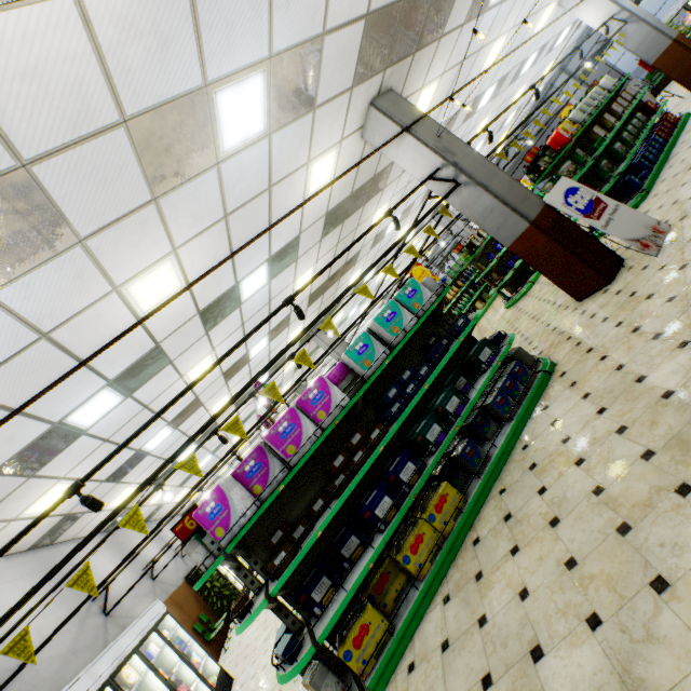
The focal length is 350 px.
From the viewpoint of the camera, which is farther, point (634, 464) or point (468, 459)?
point (468, 459)

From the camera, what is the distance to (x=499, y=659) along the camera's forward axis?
2406 mm

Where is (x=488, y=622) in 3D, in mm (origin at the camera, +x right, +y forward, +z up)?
(1123, 2713, -2175)

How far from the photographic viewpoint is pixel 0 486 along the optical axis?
200 inches

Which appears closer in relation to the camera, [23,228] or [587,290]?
[23,228]

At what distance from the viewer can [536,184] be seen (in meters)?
7.98

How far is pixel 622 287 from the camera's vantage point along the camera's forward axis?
5012 mm

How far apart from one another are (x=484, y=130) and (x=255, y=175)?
4.67 m

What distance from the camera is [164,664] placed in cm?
638

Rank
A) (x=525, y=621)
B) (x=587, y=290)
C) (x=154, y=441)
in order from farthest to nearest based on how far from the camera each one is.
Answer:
(x=154, y=441)
(x=587, y=290)
(x=525, y=621)

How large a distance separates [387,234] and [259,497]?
1183 centimetres

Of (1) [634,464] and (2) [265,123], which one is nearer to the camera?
(1) [634,464]

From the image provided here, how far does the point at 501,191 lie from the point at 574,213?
1177 mm

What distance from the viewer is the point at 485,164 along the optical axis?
5934 mm

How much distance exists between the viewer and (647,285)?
4.44m

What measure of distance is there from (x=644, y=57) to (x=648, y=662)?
1545cm

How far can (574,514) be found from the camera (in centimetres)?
276

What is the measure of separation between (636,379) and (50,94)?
17.8 feet

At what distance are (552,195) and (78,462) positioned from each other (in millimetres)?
9352

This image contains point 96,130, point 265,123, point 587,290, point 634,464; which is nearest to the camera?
point 634,464

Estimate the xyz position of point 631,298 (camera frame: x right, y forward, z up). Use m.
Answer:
(3.76, 4.55, 0.62)

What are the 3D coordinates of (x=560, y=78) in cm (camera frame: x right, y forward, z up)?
(1228, 1970, 1524)

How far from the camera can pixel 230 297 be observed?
22.2ft
